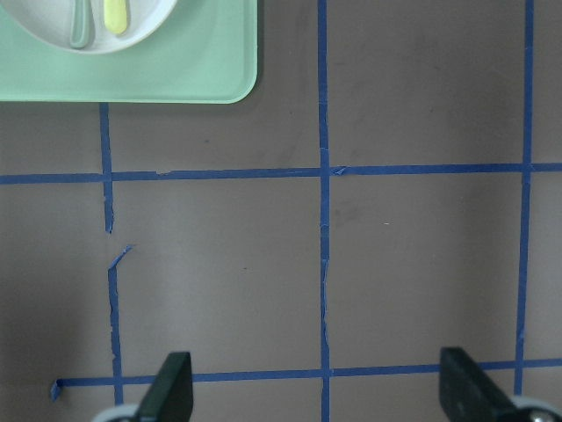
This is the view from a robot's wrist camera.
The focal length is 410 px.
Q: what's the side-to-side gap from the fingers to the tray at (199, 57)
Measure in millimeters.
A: Left by 106 millimeters
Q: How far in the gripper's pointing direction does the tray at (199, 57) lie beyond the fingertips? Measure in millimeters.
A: 310 millimeters
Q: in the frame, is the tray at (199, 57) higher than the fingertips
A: Yes
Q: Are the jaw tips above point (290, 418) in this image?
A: Yes
